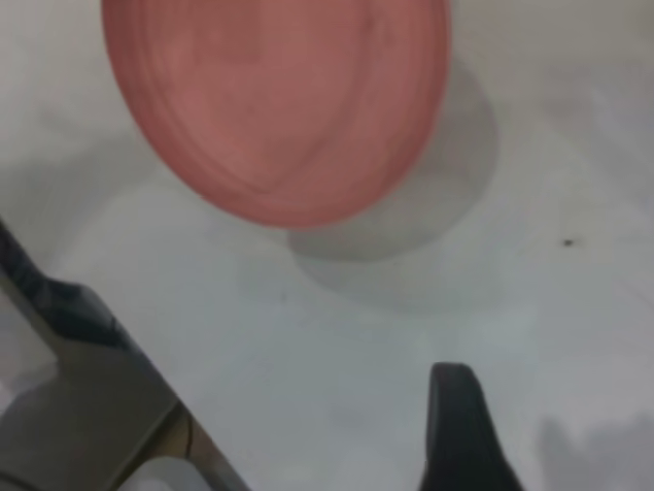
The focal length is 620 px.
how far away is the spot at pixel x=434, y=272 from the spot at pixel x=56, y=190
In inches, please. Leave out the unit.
13.2

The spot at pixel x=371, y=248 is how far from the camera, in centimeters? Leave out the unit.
41.5

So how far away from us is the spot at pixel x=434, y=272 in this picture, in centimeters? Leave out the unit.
39.5

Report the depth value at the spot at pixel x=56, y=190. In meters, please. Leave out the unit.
0.537

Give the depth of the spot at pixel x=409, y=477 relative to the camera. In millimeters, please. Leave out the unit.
362

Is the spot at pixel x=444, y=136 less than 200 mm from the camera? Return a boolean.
false

